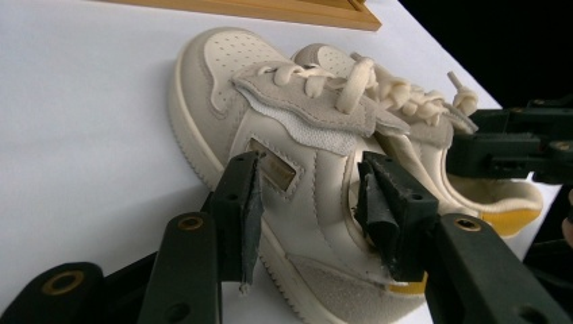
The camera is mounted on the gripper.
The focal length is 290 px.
Please report the distance between the lens and the spot at pixel (237, 15).
A. 45.8 centimeters
B. 22.9 centimeters
Answer:
B
Work out how far the spot at pixel (366, 261) is from the camera's viewpoint.
A. 9.3 centimeters
B. 4.6 centimeters
C. 18.6 centimeters
Answer:
A
Depth of the spot at pixel (180, 207) from the viewer?
A. 12.7 centimeters
B. 22.9 centimeters
Answer:
A
How much distance separates the camera from the spot at pixel (369, 107)?
A. 11.2 centimeters
B. 15.9 centimeters
Answer:
A
So how far is the spot at pixel (180, 207) from the spot at pixel (366, 261)?
A. 12.2 centimeters
B. 8.0 centimeters
Answer:
B
I want to know how far the spot at pixel (414, 269) is from the camera.
A. 18.2 centimeters
B. 5.0 centimeters
C. 11.8 centimeters
D. 7.7 centimeters
Answer:
D
Give me the range from the camera to the spot at pixel (188, 116).
A. 6.8 centimeters
B. 13.7 centimeters
C. 27.3 centimeters
Answer:
B
